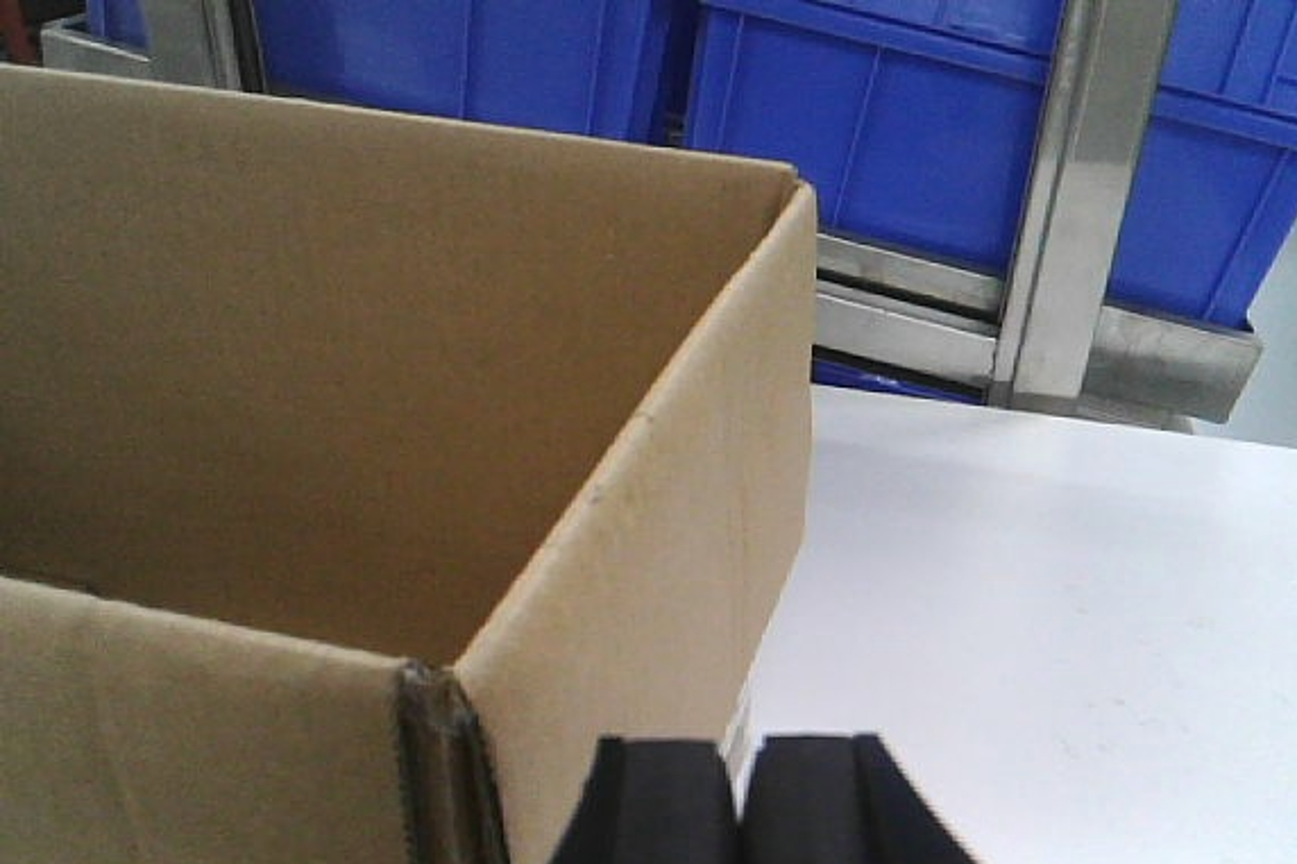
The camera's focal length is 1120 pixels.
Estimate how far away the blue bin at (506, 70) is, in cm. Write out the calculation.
True size: about 33.2 cm
Opposite edges: (268, 70), (688, 70)
Size in the image = 688 - 268 = 420 px
Distance = focal length * true size / size in the image = 1120 * 33.2 / 420 = 88.5 cm
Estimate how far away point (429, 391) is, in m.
0.444
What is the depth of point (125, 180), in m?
0.427
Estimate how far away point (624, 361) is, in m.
0.417
